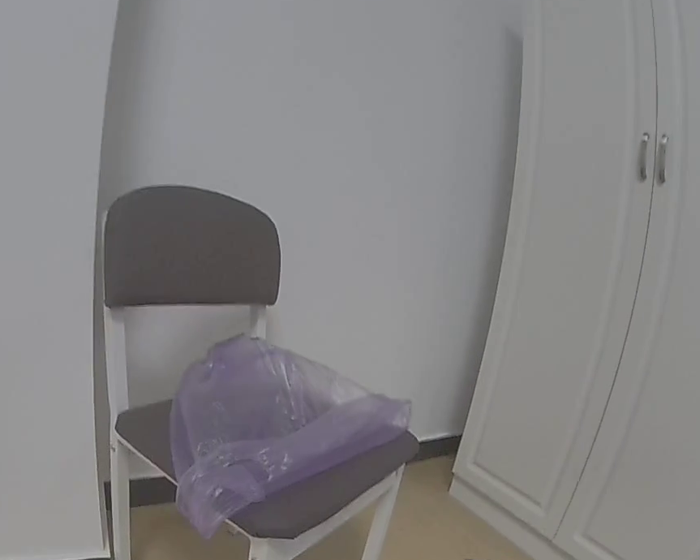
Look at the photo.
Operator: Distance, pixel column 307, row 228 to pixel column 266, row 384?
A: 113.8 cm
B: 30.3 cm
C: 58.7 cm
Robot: C
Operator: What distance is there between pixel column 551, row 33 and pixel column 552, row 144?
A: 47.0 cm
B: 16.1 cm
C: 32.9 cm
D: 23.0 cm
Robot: C
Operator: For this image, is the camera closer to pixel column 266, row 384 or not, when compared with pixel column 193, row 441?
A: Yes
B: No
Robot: B
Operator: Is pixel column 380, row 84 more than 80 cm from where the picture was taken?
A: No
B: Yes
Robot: B
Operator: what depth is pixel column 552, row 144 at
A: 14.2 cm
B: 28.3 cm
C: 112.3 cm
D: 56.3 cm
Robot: C
